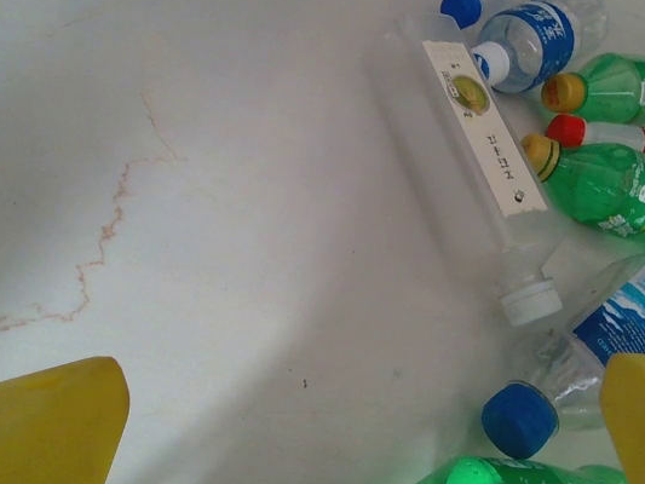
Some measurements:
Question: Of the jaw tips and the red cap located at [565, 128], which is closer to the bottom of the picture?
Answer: The jaw tips

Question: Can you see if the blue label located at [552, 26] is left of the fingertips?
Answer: Nope

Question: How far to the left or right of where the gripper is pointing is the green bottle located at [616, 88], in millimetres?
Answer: 199 mm right

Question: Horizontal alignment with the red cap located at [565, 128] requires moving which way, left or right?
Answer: Right

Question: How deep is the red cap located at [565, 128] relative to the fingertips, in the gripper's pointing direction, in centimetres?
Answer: 28.1 cm

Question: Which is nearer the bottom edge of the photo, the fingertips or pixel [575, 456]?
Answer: Pixel [575, 456]

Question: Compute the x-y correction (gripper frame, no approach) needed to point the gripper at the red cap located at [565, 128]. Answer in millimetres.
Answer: 156 mm right, 33 mm down

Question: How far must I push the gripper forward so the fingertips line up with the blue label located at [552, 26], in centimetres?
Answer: 30.3 cm

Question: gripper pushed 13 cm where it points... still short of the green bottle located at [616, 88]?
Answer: Yep

